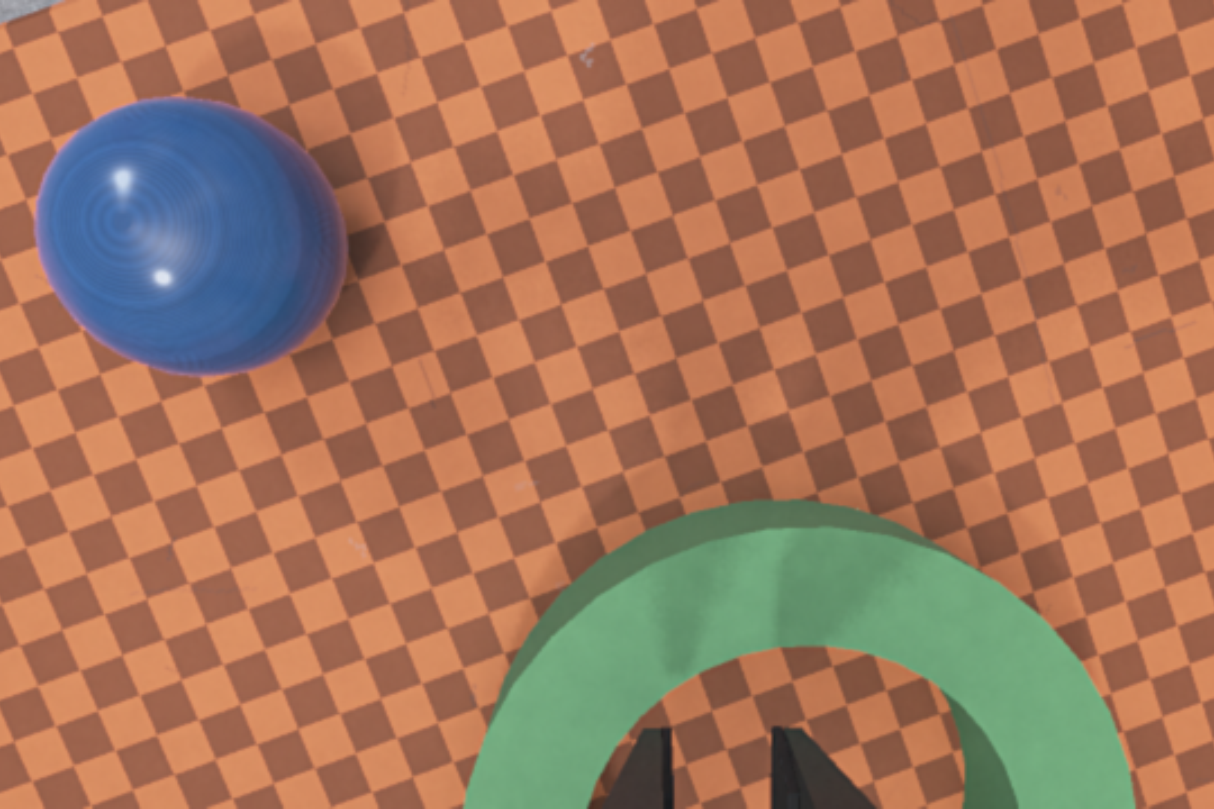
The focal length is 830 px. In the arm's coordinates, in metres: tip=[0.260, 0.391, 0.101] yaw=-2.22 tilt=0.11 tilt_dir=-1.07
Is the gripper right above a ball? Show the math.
Ball: pixel (192, 237)
Going straight down, the gripper lands at: (691, 652)
Error right in the picture ≈ -0.070 m
Error up in the picture ≈ 0.075 m
Picture right, in the arm's axes = (cos(yaw), sin(yaw)) = (cos(-2.22), sin(-2.22)) = (-0.605, -0.797)
Picture up, in the arm's axes = (-sin(yaw), cos(yaw)) = (0.797, -0.605)
Move = error right · picture right + error up · picture up = -0.070 · (-0.605, -0.797) + 0.075 · (0.797, -0.605) = (0.102, 0.010) m
Target = tip + move = (0.260, 0.391) + (0.102, 0.010) = (0.362, 0.401) m
Distance to move = √(0.102² + 0.010²) = 0.102 m
Lined up (within 0.02 m)? 0.102 ≥ 0.02, so no
